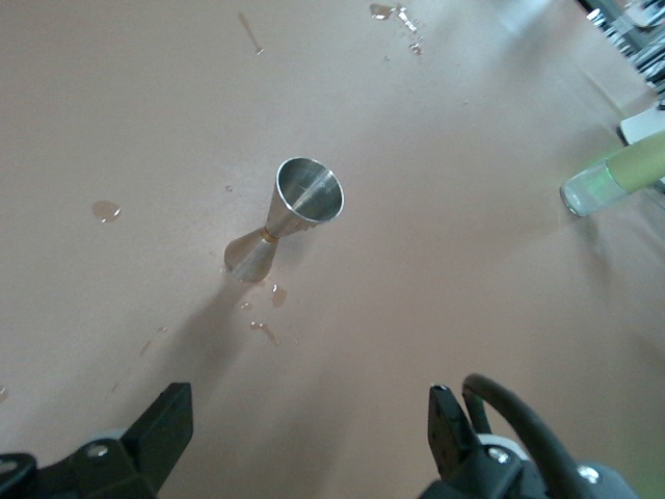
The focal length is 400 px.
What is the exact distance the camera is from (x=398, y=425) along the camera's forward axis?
35.3 cm

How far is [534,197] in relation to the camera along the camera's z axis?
66.4cm

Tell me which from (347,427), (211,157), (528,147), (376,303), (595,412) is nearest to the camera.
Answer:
(347,427)

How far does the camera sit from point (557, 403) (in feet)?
1.561

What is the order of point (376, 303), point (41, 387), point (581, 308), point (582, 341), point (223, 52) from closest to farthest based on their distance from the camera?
point (41, 387)
point (376, 303)
point (223, 52)
point (582, 341)
point (581, 308)

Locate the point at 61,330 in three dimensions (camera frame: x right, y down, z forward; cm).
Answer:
(-17.5, 4.9, 25.6)

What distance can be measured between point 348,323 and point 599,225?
0.626 meters

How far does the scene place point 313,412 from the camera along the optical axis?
319 mm

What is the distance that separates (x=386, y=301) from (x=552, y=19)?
1.237 meters

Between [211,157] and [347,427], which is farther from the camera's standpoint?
[211,157]

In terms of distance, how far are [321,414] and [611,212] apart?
2.552ft

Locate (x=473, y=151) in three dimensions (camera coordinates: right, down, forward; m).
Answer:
(0.213, -0.159, 0.622)

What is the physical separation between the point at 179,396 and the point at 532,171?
715 mm

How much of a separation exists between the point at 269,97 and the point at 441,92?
0.330 meters

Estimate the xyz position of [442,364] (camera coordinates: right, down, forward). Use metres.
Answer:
(0.108, 0.112, 0.409)

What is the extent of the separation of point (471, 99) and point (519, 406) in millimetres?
681

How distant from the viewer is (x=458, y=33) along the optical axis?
78.2 centimetres

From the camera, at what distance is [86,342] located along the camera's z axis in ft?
0.853

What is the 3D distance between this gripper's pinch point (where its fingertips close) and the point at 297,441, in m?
0.161

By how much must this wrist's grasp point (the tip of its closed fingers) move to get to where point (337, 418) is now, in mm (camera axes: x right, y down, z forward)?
(12, 71, 163)

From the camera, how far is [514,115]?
760mm

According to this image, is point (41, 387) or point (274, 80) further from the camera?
point (274, 80)

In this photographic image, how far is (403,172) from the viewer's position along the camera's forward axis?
508 mm

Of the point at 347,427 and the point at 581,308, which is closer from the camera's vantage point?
the point at 347,427

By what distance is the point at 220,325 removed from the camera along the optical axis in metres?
0.309

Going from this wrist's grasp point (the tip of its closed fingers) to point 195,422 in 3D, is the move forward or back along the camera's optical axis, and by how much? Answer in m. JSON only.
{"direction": "forward", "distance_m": 0.109}

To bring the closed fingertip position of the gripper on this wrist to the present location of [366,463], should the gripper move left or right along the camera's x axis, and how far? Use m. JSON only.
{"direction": "right", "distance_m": 0.035}
